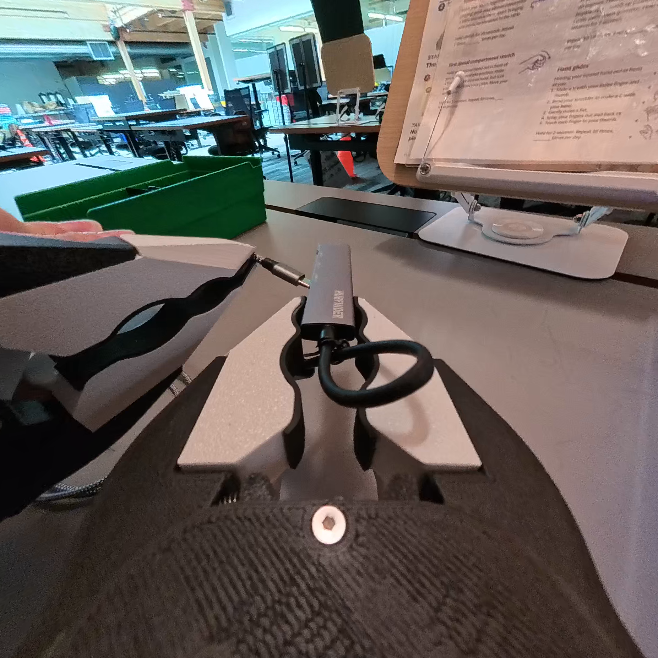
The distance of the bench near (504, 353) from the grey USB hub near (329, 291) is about 7.1 inches.
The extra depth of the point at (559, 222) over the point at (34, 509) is 9.0 inches.
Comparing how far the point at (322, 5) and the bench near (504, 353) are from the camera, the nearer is the bench near (504, 353).
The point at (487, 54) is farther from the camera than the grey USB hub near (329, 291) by 5.3 inches.
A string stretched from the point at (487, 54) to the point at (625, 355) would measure 11.8 inches.
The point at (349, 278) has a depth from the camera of 5.8 inches.
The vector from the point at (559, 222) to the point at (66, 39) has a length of 313.7 inches.
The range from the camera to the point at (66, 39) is 186.3 inches.
